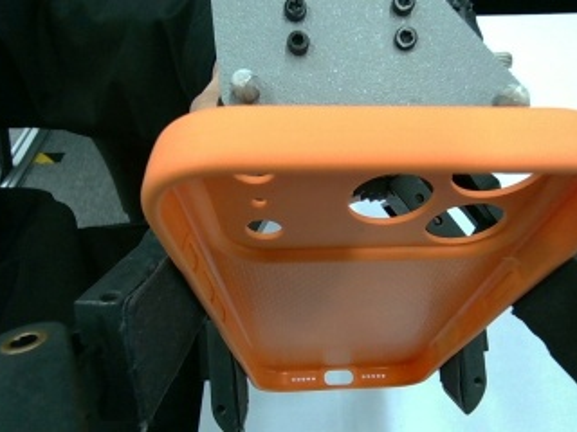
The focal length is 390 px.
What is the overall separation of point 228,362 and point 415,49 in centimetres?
9.3

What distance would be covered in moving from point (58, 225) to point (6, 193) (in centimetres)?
6.4

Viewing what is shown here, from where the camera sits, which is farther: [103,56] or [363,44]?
[103,56]

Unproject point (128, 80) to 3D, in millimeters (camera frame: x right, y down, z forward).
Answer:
(-109, -94, 280)

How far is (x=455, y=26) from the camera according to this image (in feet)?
0.229

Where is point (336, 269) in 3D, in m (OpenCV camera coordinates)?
(0.010, 0.011, 0.081)

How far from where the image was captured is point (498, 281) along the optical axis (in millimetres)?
82

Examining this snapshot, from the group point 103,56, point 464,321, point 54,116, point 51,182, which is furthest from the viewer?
point 51,182

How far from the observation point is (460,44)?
0.230ft

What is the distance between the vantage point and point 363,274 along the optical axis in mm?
83

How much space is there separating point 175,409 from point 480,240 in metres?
0.280

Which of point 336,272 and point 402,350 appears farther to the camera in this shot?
point 402,350

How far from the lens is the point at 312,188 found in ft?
0.199

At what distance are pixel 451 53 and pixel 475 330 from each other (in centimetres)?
6.7

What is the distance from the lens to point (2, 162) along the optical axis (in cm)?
108.7

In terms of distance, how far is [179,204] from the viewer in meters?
0.062

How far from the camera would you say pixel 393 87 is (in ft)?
0.236

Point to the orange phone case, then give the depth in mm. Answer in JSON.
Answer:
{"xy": [386, 270], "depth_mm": 81}
